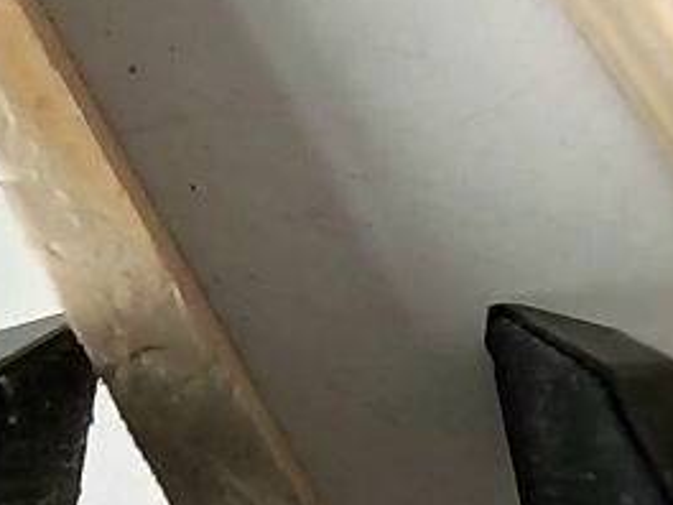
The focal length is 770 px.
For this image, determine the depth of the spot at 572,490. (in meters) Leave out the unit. 0.076
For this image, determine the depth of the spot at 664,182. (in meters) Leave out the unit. 0.107
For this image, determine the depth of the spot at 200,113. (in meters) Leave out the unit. 0.108
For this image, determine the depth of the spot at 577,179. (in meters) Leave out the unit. 0.107
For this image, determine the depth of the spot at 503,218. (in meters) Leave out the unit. 0.106
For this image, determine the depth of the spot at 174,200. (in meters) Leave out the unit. 0.106
